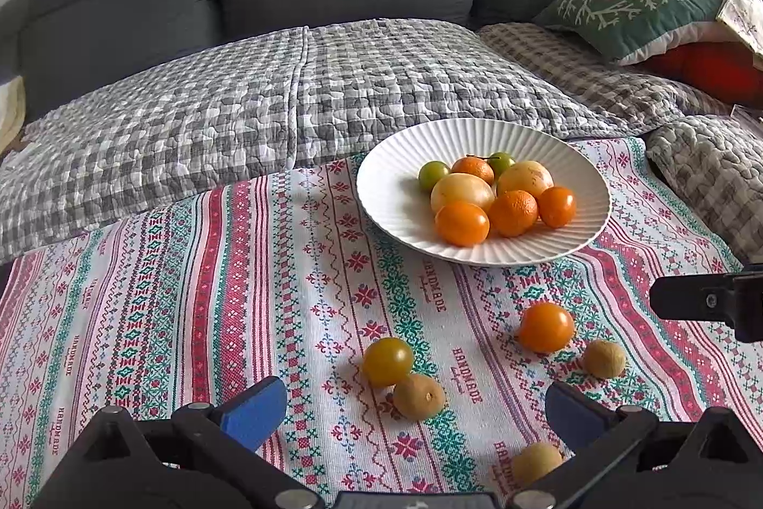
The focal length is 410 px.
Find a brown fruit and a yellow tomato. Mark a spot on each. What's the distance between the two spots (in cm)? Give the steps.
Brown fruit: at (419, 396), depth ≈ 21.9 cm
Yellow tomato: at (388, 360), depth ≈ 23.4 cm
Difference across the image ≈ 2.5 cm
Depth difference = 23.4 - 21.9 = 1.5 cm
Straight-line distance = √(difference across the image² + depth difference²) = √(2.5² + 1.5²) = 2.9 cm
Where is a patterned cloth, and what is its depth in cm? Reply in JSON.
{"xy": [156, 297], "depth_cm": 28.8}
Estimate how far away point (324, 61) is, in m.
0.522
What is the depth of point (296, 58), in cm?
52.8
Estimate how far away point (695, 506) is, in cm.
4.9
